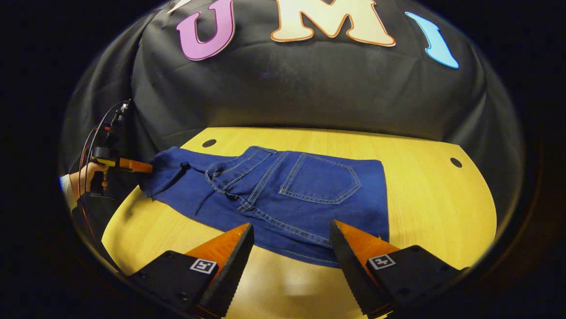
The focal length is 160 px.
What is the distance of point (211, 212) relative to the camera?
0.250 m

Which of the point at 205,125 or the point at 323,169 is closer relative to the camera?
the point at 323,169

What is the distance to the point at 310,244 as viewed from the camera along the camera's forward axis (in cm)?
17.8

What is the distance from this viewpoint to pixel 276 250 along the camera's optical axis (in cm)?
18.4

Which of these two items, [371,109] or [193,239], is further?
[371,109]

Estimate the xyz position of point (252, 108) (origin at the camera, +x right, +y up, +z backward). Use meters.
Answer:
(-0.108, 0.199, -0.498)

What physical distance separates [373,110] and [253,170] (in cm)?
39.1

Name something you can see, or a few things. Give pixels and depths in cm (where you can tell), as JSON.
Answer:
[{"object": "yellow wooden table", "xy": [430, 199]}, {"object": "back pocket", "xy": [319, 180], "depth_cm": 25.4}]

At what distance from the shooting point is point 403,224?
182 millimetres

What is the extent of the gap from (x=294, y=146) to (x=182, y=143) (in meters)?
0.603

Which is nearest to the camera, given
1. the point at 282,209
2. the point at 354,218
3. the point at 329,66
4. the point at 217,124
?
the point at 354,218

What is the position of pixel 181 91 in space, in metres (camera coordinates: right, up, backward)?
(-0.416, 0.312, -0.475)

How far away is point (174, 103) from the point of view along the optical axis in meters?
0.519

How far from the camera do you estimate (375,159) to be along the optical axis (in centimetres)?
34.1

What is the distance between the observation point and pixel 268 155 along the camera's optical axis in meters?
0.307

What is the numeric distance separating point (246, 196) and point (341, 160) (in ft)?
0.630

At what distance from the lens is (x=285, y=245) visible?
0.611ft

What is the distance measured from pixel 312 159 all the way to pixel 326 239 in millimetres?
171
